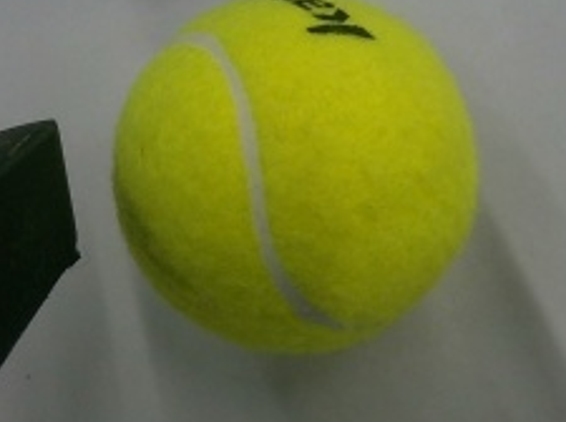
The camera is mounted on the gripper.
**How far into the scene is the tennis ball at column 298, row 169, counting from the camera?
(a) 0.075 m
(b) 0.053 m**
(a) 0.075 m

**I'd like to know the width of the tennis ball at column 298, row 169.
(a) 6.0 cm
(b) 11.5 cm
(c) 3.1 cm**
(a) 6.0 cm

